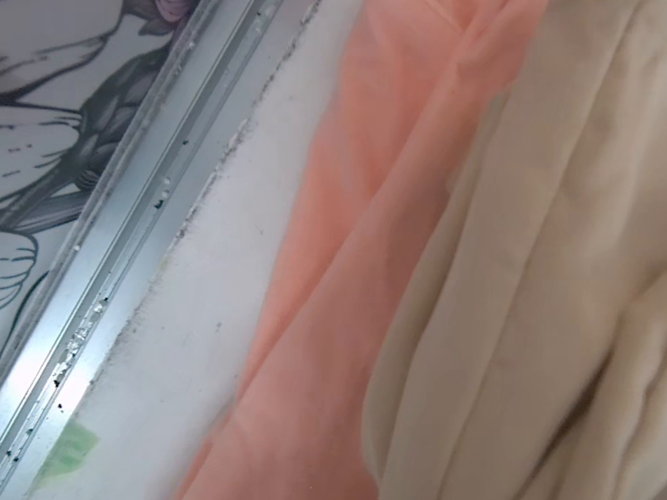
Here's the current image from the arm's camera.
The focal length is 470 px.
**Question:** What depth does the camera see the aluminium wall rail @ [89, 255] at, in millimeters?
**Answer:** The camera is 214 millimeters from the aluminium wall rail @ [89, 255].

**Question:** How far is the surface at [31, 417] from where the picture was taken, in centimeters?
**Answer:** Its depth is about 22.2 centimeters.

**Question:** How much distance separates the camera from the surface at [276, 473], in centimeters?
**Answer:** Roughly 13.6 centimeters from the viewpoint.

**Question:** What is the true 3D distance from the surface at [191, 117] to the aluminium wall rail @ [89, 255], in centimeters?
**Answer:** It's about 6.5 centimeters.

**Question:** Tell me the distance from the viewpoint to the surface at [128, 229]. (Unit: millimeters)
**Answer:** Close to 212 millimeters.

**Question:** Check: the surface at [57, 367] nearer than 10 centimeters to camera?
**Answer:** No

